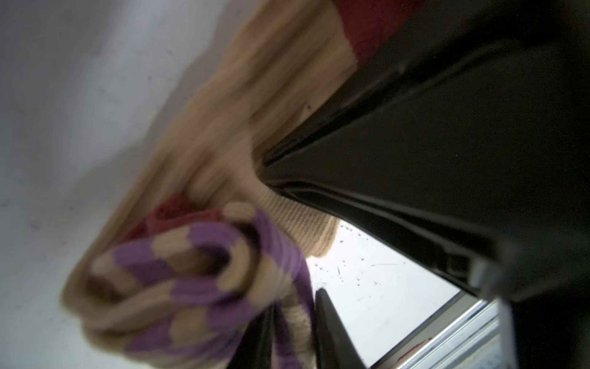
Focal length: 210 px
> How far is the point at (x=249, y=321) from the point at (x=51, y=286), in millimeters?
about 100 millimeters
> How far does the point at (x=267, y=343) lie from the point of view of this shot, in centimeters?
about 6.7 centimeters
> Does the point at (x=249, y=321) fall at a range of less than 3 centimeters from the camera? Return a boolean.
false
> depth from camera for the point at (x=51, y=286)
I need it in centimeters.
about 9.7 centimeters
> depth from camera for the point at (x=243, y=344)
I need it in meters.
about 0.064 meters
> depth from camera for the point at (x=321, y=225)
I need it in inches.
about 4.4 inches
